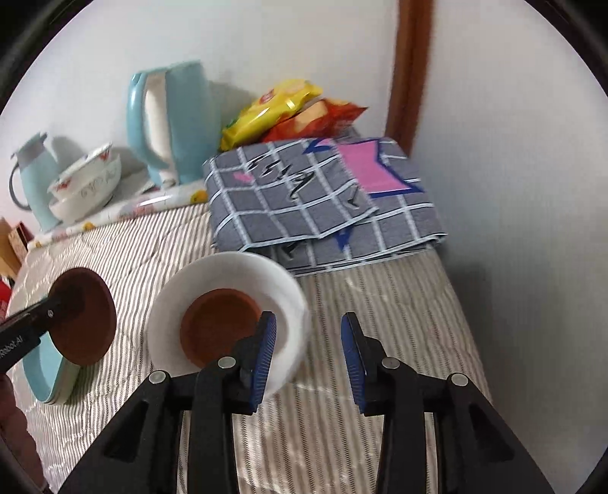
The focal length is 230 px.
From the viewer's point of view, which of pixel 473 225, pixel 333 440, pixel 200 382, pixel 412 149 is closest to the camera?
pixel 200 382

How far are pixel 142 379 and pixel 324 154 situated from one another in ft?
1.059

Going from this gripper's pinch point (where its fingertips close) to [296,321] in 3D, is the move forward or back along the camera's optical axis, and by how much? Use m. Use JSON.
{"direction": "forward", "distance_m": 0.028}

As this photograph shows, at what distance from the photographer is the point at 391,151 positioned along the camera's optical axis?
0.936ft

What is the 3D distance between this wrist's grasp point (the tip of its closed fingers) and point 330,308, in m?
0.093

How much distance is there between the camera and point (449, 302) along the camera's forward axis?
0.222 meters

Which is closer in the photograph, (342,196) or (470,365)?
(470,365)

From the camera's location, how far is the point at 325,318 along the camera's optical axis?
21.3cm

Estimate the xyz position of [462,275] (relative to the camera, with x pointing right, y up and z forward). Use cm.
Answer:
(28.1, -3.0, 36.1)

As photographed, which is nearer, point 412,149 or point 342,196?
point 342,196

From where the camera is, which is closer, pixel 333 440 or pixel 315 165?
pixel 333 440

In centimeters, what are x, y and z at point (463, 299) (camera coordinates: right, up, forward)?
(28.5, -7.5, 36.0)

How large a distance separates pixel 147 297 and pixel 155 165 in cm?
18.2

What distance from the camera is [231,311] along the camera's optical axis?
181 mm

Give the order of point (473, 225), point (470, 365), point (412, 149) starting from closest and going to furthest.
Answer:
point (470, 365)
point (473, 225)
point (412, 149)

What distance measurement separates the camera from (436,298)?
0.226 metres

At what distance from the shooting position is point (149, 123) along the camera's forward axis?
0.234 metres

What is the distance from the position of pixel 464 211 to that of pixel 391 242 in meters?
0.210

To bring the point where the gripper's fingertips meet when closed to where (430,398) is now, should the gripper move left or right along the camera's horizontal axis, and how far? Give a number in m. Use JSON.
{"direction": "right", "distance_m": 0.039}

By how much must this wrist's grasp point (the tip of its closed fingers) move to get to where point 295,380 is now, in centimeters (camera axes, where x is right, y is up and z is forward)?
(-1.2, -6.5, 4.8)

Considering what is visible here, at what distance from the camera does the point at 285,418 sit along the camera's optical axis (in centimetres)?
15.6

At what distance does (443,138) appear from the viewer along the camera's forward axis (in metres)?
0.336

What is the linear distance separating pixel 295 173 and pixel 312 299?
150 millimetres

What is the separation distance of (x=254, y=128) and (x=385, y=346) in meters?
0.353

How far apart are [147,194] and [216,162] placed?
0.140 meters

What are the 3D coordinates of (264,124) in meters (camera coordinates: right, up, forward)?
(-0.070, 0.214, 0.322)

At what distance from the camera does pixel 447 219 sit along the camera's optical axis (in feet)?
1.265
